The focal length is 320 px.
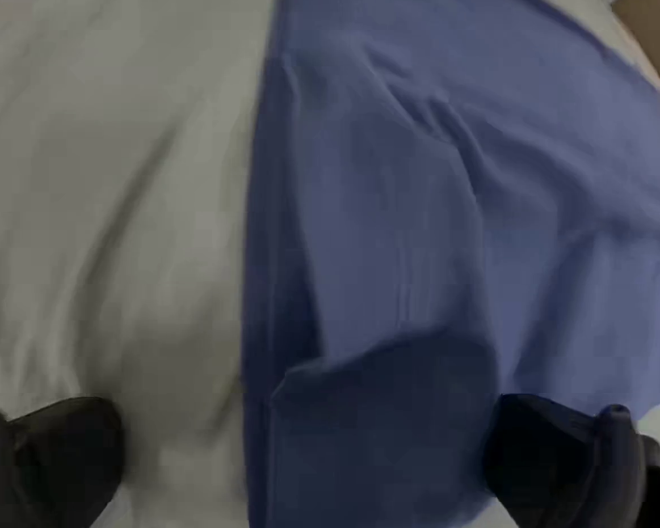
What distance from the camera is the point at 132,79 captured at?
74 mm

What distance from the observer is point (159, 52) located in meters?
0.08

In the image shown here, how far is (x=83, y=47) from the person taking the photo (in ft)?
0.23

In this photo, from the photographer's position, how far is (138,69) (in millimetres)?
74

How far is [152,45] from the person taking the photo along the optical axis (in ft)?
0.25

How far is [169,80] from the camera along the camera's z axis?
7.9 centimetres

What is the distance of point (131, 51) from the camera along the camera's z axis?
74mm

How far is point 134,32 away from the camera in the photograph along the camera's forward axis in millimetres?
75
